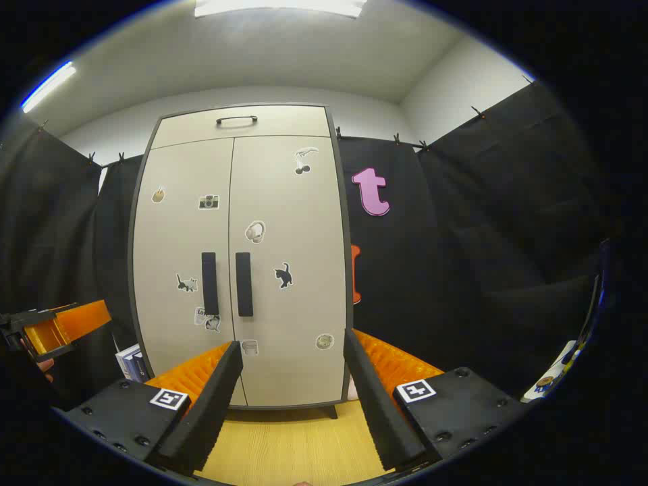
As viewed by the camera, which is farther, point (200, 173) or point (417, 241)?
point (417, 241)

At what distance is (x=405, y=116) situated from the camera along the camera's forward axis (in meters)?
1.734

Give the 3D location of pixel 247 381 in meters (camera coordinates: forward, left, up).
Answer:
(0.412, 0.175, -0.397)

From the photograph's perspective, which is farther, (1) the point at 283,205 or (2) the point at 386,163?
(2) the point at 386,163

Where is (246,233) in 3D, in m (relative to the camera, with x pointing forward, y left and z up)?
(0.450, 0.168, 0.025)

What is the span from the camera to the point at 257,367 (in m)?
0.422

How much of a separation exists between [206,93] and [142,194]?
1.775 metres

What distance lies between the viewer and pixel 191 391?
0.065 meters

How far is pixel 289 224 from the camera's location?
47.5 centimetres

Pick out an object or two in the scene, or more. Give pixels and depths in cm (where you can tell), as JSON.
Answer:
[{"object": "top drawer", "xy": [239, 125], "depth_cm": 48.7}, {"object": "wood floor", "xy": [293, 445]}]

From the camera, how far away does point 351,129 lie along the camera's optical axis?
152.1 centimetres

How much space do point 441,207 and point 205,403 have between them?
1.392m

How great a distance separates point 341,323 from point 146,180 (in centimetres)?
65.1

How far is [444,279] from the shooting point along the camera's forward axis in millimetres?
1114

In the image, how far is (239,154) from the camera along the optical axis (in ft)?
1.554

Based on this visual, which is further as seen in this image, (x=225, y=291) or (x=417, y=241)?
(x=417, y=241)

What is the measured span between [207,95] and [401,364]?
2.250 meters

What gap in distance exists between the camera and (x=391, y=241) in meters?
1.033
